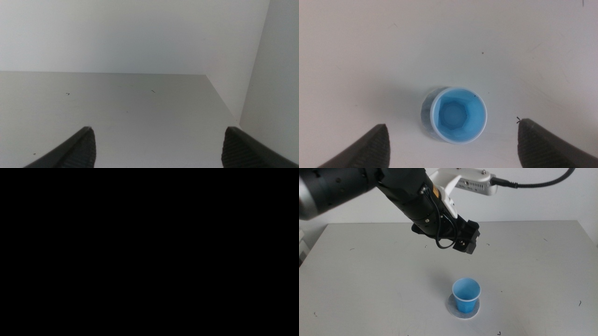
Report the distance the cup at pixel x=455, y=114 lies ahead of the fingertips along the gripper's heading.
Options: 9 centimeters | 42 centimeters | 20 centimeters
20 centimeters
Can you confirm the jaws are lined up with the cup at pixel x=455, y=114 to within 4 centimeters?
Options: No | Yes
No
